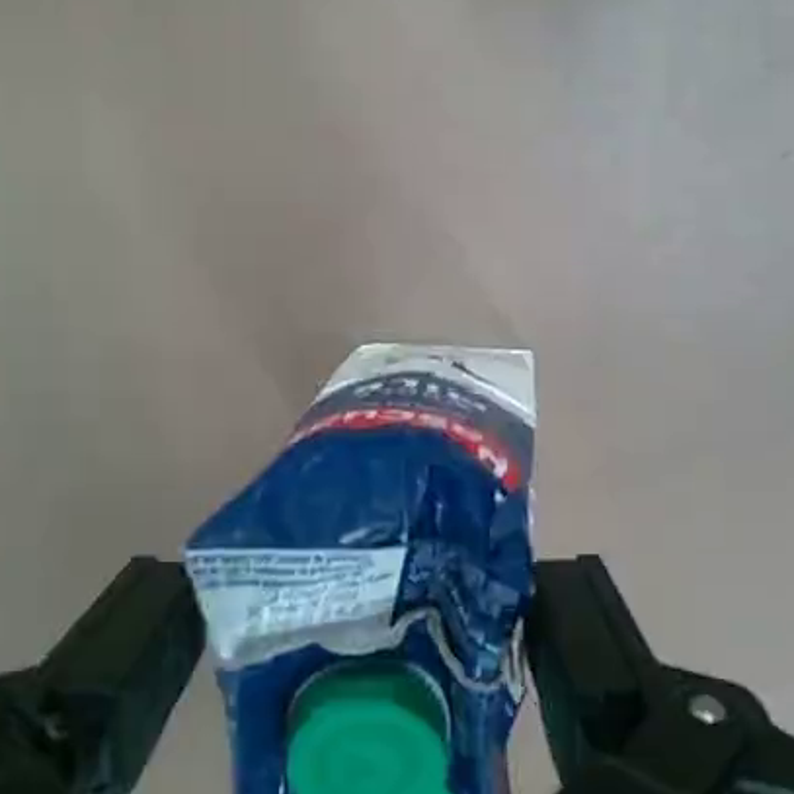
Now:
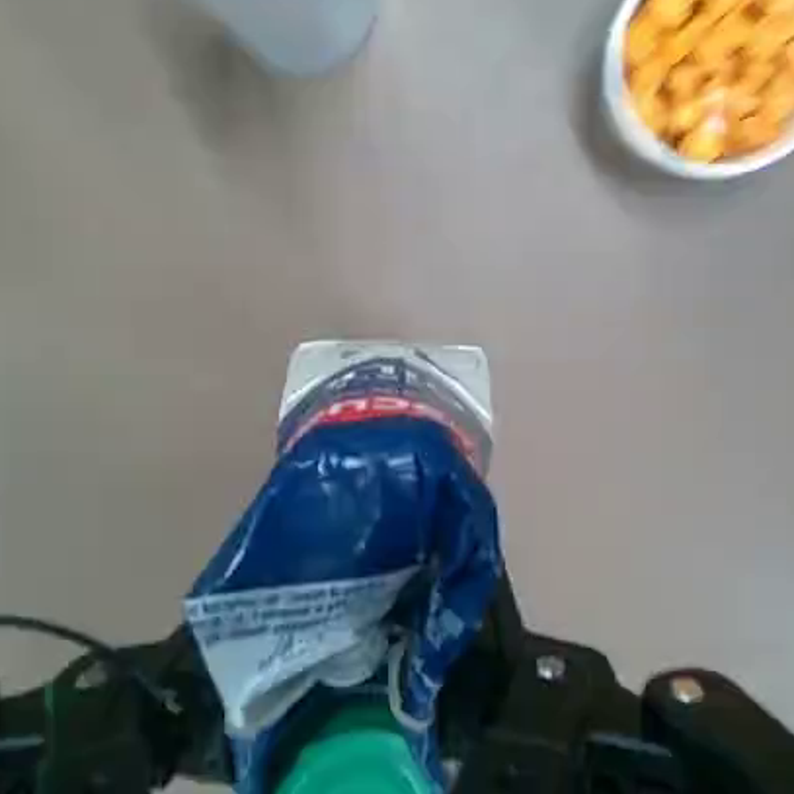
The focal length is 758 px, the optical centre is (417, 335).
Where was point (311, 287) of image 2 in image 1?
[561, 168]
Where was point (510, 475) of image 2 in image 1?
[793, 502]
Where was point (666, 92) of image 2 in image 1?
out of view
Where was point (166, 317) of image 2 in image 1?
[335, 173]
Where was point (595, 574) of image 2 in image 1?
out of view
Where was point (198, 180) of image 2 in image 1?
out of view
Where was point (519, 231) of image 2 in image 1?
out of view
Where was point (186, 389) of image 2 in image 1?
[341, 286]
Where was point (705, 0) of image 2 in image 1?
out of view
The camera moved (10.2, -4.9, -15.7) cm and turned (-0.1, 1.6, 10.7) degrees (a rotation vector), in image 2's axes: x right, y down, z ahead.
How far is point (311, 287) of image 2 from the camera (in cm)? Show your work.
Same point in image 1: (561, 168)
Lens distortion: small
Corrected for the turn = (561, 168) rotated by (0.1, -1.6, -10.7) degrees = (506, 146)
Disparity in x = 506 - 311 = 195 px
Pixels from centre = 506 - 417 = 89 px
Depth = (focal length × move right - pixels from centre × move ahead) / disparity = (758 × 10.2 - 89 × (-15.7)) / 195 = (7731.6 - (-1397.3)) / 195 = 9128.9 / 195 = 46.8 cm
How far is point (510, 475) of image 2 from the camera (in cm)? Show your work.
Same point in image 1: (793, 502)
Lens distortion: small
Corrected for the turn = (793, 502) rotated by (0.1, -1.6, -10.7) degrees = (791, 429)
Disparity in x = 791 - 510 = 281 px
Pixels from centre = 791 - 417 = 374 px
Depth = (focal length × move right - pixels from centre × move ahead) / disparity = (758 × 10.2 - 374 × (-15.7)) / 281 = (7731.6 - (-5871.8)) / 281 = 13603.4 / 281 = 48.4 cm
